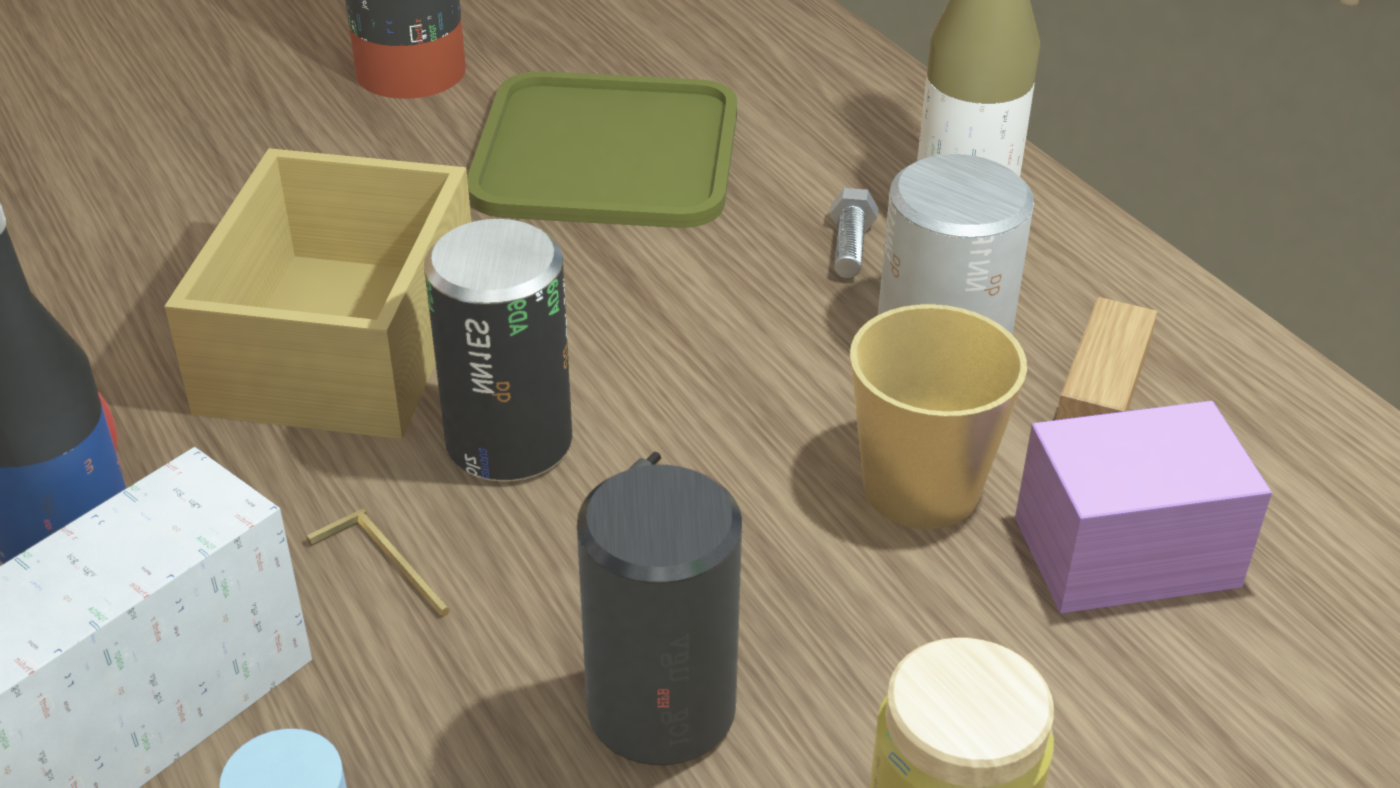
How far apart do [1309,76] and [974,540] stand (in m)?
1.910

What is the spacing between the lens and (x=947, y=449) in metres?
0.793

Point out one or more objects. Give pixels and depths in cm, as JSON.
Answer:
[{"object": "hex key", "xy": [387, 548], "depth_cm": 82.0}, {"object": "bin", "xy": [321, 265], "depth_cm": 99.8}]

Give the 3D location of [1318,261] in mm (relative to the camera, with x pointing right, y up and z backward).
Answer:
(784, 168, -2144)

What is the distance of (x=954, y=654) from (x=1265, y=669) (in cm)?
22.3

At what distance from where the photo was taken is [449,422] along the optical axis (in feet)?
2.785

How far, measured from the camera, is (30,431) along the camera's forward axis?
2.268 ft

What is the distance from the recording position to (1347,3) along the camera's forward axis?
8.757 ft

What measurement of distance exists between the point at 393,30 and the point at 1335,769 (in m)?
0.733

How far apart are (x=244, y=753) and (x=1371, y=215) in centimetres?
191.3

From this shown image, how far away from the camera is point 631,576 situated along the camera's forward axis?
25.65 inches

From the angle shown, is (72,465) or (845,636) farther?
(845,636)

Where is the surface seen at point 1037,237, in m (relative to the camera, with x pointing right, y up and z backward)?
(0.206, 0.095, -1.031)

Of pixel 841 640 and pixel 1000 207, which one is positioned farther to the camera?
pixel 1000 207

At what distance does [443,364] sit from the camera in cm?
82.3

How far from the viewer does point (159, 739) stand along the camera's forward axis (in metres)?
0.714

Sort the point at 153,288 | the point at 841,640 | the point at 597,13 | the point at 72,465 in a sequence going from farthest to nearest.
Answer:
the point at 597,13 > the point at 153,288 > the point at 841,640 > the point at 72,465

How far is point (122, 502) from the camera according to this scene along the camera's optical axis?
0.710m
